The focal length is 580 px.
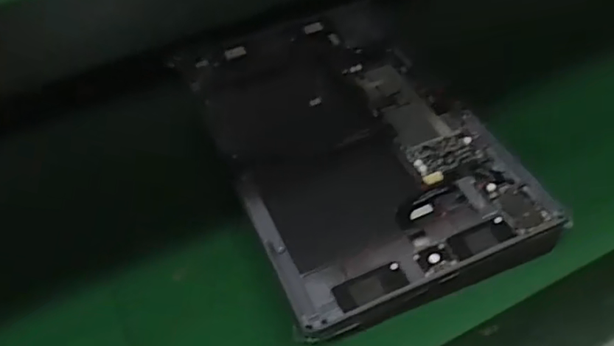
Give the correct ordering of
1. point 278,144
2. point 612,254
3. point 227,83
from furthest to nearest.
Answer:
point 227,83
point 278,144
point 612,254

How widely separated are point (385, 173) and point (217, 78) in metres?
0.154

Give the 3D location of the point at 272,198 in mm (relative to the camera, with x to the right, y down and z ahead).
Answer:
(-21, 16, 356)

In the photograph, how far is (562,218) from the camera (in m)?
0.328

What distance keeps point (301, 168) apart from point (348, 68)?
0.334ft

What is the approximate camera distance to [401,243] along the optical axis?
33.2 cm

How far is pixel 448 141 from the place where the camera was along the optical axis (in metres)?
0.377

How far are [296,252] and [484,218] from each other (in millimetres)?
111

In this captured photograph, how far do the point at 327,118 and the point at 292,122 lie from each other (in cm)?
2.4

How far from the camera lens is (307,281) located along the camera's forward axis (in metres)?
0.317

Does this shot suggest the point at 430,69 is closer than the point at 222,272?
No

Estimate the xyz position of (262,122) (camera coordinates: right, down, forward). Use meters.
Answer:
(-0.031, -0.035, 0.404)

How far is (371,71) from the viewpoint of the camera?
0.429 meters

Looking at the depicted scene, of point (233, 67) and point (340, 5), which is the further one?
point (340, 5)

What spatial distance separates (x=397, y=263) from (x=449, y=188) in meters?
0.064

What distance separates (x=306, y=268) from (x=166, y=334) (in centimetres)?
8.8

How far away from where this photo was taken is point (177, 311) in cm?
33.8

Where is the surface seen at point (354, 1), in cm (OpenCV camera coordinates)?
(4.2, -15.0, 50.6)

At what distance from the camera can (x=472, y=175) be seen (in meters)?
0.357

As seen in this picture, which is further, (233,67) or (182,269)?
(233,67)

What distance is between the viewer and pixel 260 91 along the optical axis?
427 millimetres

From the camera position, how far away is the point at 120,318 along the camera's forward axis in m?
0.341

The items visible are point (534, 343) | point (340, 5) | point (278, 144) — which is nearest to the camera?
point (534, 343)
